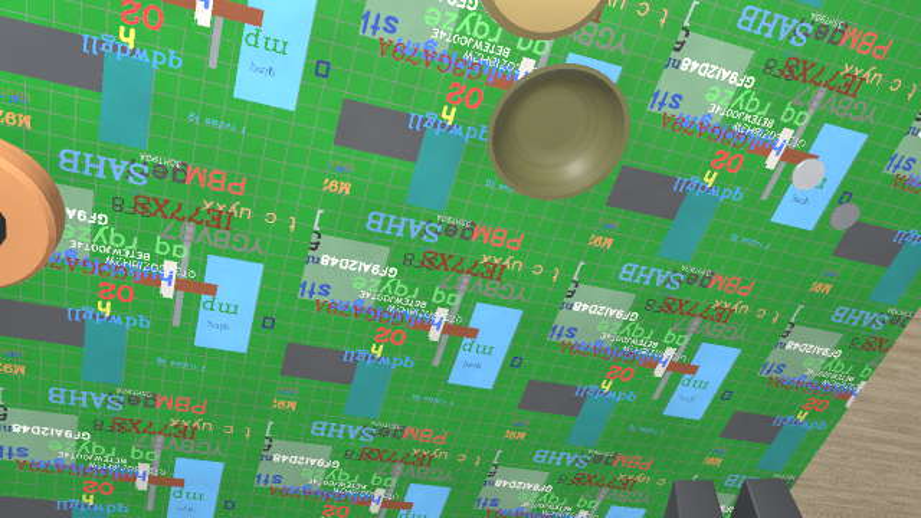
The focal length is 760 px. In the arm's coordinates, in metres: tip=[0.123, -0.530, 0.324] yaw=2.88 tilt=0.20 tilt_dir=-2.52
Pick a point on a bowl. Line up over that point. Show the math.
Bowl: at (559, 131)
Spot straight below the gripper: (455, 9)
Gap right in the image ≈ 0.058 m
Gap up in the image ≈ -0.071 m
Image right, in the arm's axes = (cos(yaw), sin(yaw)) = (cos(2.88), sin(2.88)) = (-0.966, 0.259)
Image up, in the arm's axes = (-sin(yaw), cos(yaw)) = (-0.259, -0.966)
Move = gap right × image right + gap up × image up = 0.058 × (-0.966, 0.259) + (-0.071) × (-0.259, -0.966) = (-0.038, 0.084) m
New position = tip + move = (0.123, -0.530) + (-0.038, 0.084) = (0.085, -0.446) m
Distance to move = √((-0.038)² + 0.084²) = 0.092 m
Lined up already (within 0.02 m)? 0.092 ≥ 0.02, so no
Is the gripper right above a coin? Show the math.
Coin: at (808, 174)
Spot straight below the gripper: (455, 9)
Gap right in the image ≈ 0.222 m
Gap up in the image ≈ -0.113 m
Image right, in the arm's axes = (cos(yaw), sin(yaw)) = (cos(2.88), sin(2.88)) = (-0.966, 0.259)
Image up, in the arm's axes = (-sin(yaw), cos(yaw)) = (-0.259, -0.966)
Move = gap right × image right + gap up × image up = 0.222 × (-0.966, 0.259) + (-0.113) × (-0.259, -0.966) = (-0.185, 0.167) m
New position = tip + move = (0.123, -0.530) + (-0.185, 0.167) = (-0.062, -0.363) m
Distance to move = √((-0.185)² + 0.167²) = 0.249 m
Lined up (within 0.02 m)? 0.249 ≥ 0.02, so no
